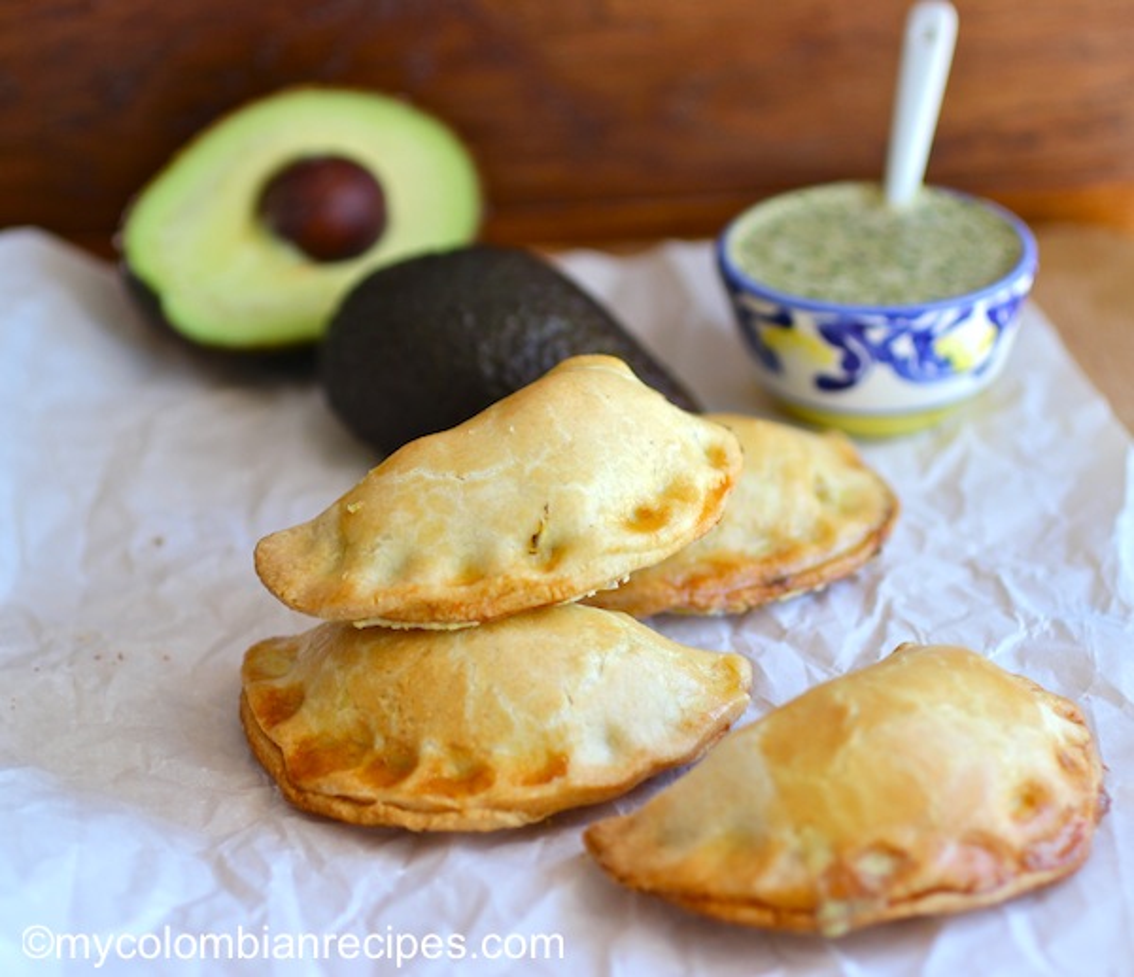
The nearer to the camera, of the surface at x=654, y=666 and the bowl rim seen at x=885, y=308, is the surface at x=654, y=666.
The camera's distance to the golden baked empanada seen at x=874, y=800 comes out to 17.9 inches.
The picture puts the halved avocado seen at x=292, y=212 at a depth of 26.2 inches.
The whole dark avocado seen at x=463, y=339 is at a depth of 23.7 inches.
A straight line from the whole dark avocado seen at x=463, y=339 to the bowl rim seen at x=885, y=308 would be 4.6 inches long.
